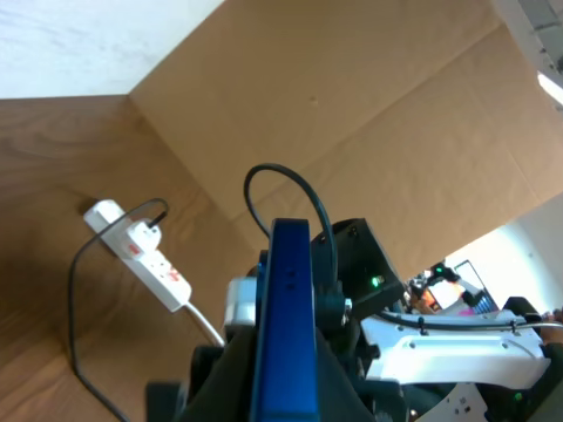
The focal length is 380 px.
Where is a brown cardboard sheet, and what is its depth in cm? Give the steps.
Pixel: (378, 94)
Opposite edges: (215, 200), (507, 32)
Size in the image = √((507 - 215)² + (200 - 32)²) = 337 px
Actual size ≈ 77.0 cm
Distance from the camera = focal length × actual size / size in the image = 380 × 77.0 / 337 = 86.8 cm
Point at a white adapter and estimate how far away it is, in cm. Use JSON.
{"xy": [133, 239], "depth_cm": 55.7}
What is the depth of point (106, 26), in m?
0.607
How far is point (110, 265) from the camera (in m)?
0.568
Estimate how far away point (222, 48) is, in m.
0.875
